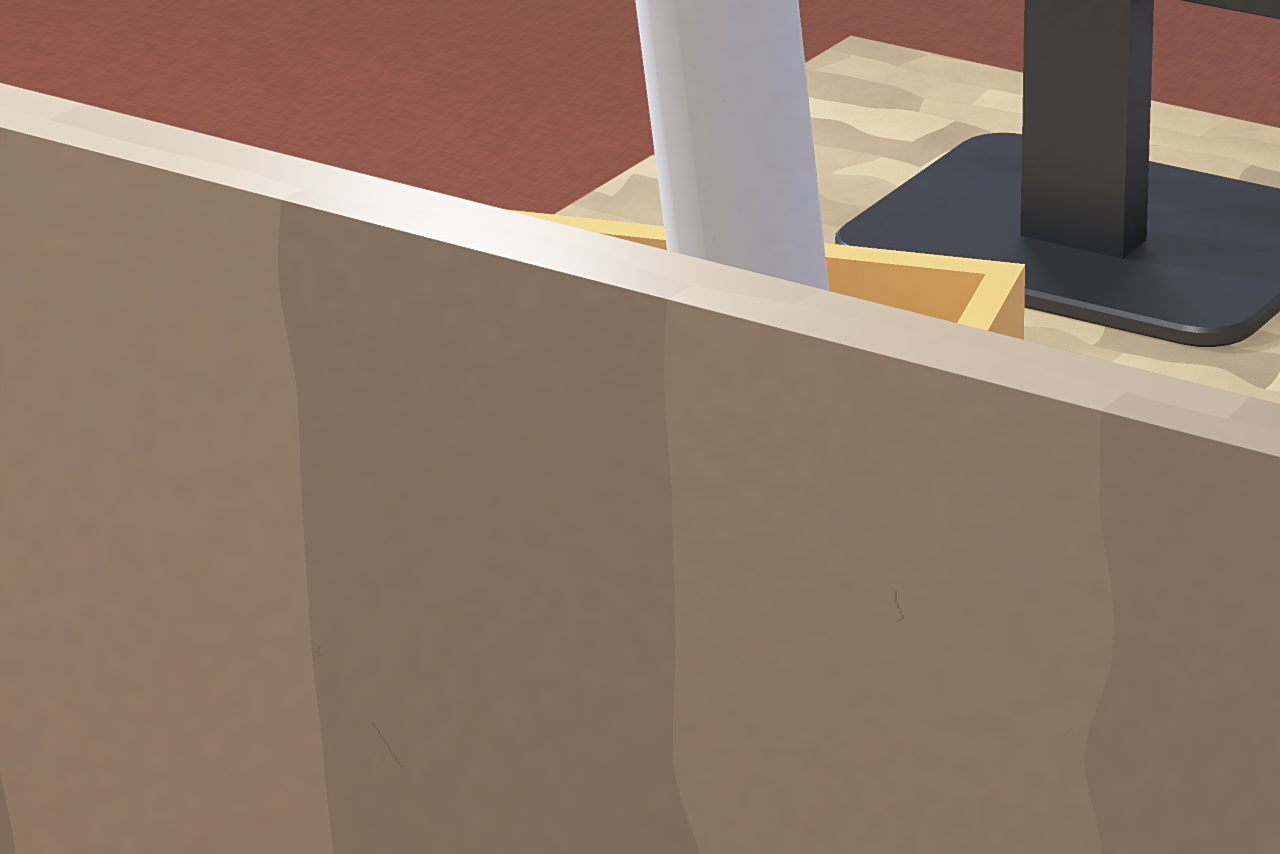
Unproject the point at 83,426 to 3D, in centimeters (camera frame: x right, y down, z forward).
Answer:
(-12.6, 0.0, 99.0)

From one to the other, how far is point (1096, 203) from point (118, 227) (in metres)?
1.17

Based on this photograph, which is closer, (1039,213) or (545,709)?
(545,709)

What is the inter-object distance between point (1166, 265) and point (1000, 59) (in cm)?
246.6

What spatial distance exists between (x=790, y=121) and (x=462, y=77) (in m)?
3.33

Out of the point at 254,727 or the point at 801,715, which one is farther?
the point at 254,727

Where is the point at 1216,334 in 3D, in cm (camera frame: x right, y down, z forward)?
(26.5, -4.2, 200.7)

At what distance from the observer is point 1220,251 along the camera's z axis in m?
2.08

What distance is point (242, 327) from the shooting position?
94.9 centimetres

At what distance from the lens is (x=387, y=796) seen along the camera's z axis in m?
0.98

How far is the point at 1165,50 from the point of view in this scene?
452.7cm

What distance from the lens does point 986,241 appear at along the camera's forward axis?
210.0 cm

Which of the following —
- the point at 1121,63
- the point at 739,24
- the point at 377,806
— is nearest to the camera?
the point at 377,806

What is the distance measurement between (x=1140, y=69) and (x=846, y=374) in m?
1.21

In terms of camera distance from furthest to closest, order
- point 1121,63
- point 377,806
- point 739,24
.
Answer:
point 1121,63
point 739,24
point 377,806

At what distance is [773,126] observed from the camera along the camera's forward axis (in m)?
1.20

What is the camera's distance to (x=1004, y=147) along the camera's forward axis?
2.20 m

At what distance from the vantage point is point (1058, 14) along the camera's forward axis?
204.5 cm

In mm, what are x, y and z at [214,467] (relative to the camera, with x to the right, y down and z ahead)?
(-94, 9, 971)

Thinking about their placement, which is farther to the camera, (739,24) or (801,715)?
(739,24)

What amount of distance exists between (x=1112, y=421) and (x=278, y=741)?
0.25 meters

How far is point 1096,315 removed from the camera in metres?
2.03

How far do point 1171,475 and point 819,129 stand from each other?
1441 mm
